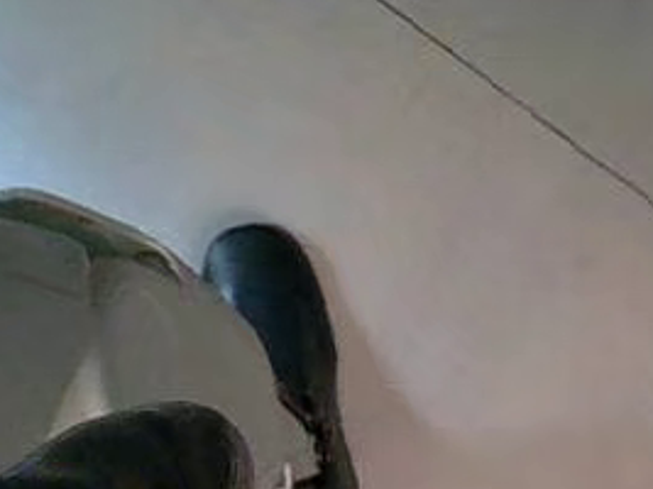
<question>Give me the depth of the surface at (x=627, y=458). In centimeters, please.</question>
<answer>Roughly 59.2 cm from the viewpoint.</answer>
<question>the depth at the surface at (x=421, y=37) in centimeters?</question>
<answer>About 60.1 cm from the camera.</answer>
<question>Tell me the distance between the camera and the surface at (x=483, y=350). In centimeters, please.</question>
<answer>Roughly 60.2 cm.</answer>
